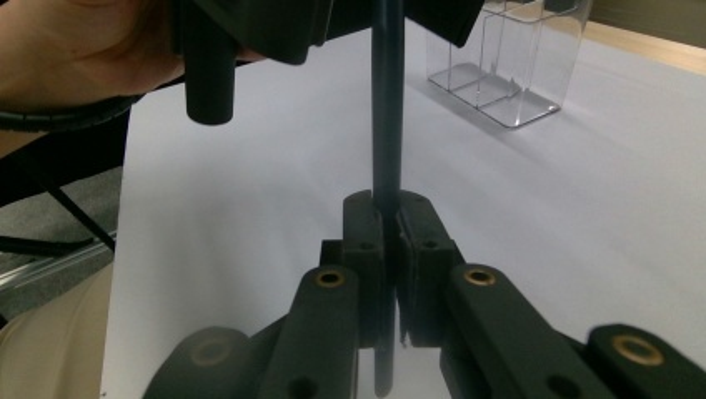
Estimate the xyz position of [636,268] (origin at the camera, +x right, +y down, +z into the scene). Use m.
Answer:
(0.151, 0.037, 0.190)

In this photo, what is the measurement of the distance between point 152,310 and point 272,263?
0.077 m

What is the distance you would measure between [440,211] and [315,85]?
0.779ft

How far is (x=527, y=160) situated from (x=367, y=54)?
263 millimetres

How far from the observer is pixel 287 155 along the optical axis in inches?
12.47

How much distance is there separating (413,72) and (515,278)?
270 mm

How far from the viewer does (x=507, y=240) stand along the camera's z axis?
217mm

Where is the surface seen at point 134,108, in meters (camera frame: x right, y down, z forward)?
(-0.269, -0.111, 0.444)

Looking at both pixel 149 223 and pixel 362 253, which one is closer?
pixel 362 253

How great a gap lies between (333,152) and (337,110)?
6.9cm

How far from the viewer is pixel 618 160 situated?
25.0 cm

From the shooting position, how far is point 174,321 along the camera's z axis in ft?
0.694

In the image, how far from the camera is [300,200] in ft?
0.888

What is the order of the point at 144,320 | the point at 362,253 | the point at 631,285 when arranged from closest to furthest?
1. the point at 362,253
2. the point at 631,285
3. the point at 144,320

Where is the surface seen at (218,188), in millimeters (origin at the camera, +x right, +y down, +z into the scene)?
(-110, -8, 298)

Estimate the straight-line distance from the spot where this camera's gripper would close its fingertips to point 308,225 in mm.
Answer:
145

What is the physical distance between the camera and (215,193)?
0.294 meters

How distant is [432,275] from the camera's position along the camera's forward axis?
74mm

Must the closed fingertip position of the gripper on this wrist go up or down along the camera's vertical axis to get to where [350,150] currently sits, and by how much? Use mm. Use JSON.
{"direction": "up", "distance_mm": 48}

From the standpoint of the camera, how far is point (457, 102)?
13.29 inches

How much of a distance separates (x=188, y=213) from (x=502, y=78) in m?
0.263

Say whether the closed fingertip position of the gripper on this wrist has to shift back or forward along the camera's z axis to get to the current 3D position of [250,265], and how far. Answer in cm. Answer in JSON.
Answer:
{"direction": "forward", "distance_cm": 12.1}

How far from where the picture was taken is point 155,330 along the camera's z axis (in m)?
0.209

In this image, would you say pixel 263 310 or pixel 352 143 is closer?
pixel 263 310

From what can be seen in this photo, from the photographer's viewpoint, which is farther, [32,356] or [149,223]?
[32,356]

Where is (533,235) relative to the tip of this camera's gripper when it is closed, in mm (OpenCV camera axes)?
(100, 15, 104)

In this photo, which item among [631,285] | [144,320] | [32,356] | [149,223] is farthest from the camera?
[32,356]
